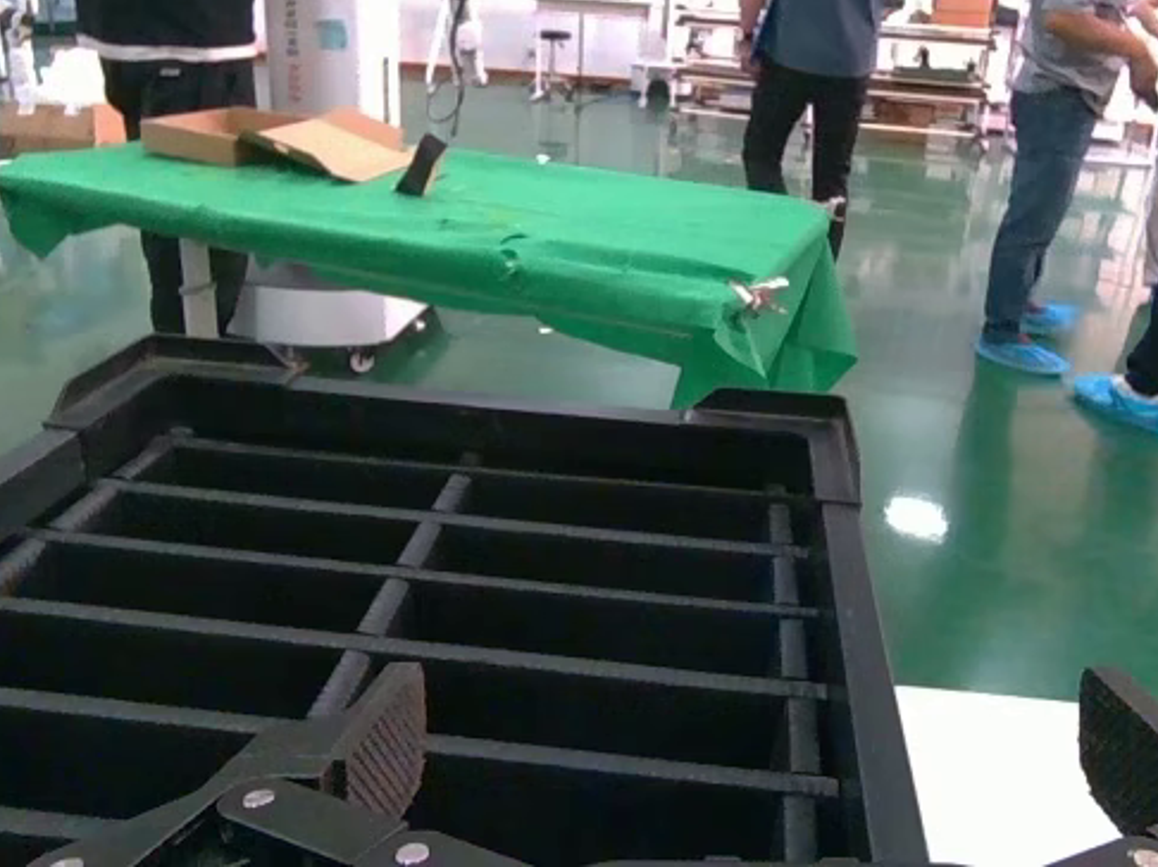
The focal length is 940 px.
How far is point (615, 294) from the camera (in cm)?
109.3
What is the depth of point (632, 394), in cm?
245.5
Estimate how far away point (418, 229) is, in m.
1.216
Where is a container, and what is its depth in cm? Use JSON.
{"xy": [506, 544], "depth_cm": 33.8}
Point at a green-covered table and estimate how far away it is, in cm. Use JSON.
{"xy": [461, 239], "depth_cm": 119.4}
